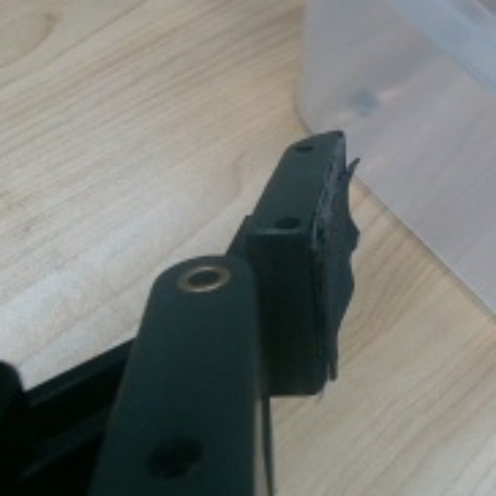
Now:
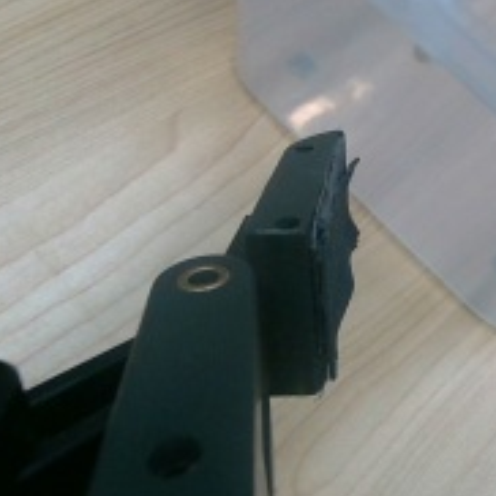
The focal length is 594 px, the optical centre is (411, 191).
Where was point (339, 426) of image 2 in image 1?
[412, 484]
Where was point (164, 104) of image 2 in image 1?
[228, 147]
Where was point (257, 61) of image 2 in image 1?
[321, 103]
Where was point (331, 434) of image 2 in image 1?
[404, 493]
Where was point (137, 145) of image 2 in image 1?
[203, 191]
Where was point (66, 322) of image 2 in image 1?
hidden
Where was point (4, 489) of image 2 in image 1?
on the gripper
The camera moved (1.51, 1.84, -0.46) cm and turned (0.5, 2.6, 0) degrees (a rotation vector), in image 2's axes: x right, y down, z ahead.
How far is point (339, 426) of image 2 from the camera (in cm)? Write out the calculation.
In image 1: (412, 484)
Lens distortion: small
With the camera's turn undone = (412, 484) rotated by (-0.5, -2.6, 0) degrees = (385, 491)
Disparity in y = 491 − 426 = 65 px
Pixels from centre = 491 − 191 = 300 px
Depth = (focal length × move down − pixels from centre × move ahead) / disparity = (594 × 1.84 − 300 × (-0.46)) / 65 = (1092.96 − (-138)) / 65 = 1230.96 / 65 = 18.9 cm
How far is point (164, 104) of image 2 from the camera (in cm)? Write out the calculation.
In image 1: (228, 147)
Lens distortion: small
With the camera's turn undone = (228, 147) rotated by (-0.5, -2.6, 0) degrees = (198, 152)
Disparity in y = 152 − 104 = 48 px
Pixels from centre = 152 − 191 = -39 px
Depth = (focal length × move down − pixels from centre × move ahead) / disparity = (594 × 1.84 − (-39) × (-0.46)) / 48 = (1092.96 − 17.94) / 48 = 1075.02 / 48 = 22.4 cm
